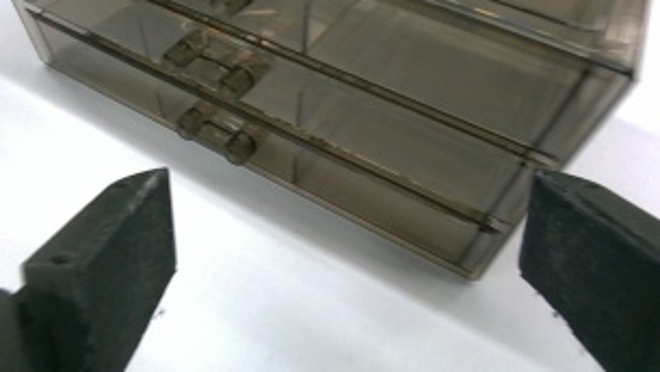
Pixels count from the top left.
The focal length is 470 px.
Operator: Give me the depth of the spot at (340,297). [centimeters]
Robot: 17.6 centimeters
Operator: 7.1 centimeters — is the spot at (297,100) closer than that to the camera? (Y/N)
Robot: N
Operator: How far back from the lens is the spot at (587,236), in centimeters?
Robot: 8.3 centimeters
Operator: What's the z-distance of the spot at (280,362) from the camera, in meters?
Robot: 0.161 meters
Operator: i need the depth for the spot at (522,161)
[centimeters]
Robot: 13.3 centimeters
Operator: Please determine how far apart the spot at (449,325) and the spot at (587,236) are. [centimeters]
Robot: 9.9 centimeters
